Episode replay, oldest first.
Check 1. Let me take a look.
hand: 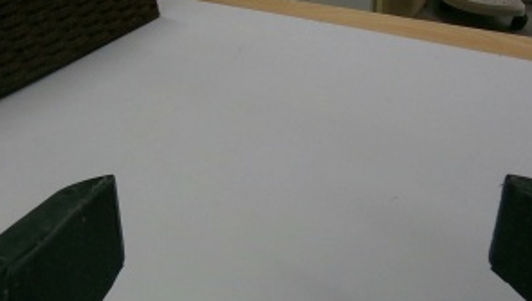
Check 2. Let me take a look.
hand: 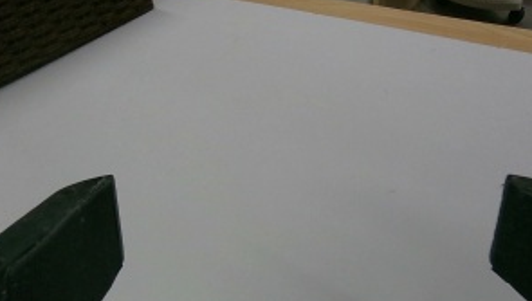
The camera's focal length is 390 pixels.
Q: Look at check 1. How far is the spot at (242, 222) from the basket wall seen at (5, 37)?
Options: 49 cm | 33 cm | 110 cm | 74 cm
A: 33 cm
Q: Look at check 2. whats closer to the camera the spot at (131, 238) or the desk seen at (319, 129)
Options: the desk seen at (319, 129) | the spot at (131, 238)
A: the spot at (131, 238)
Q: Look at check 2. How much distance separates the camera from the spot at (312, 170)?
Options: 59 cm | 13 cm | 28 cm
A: 28 cm
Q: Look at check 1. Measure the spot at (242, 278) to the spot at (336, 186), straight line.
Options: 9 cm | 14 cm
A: 9 cm
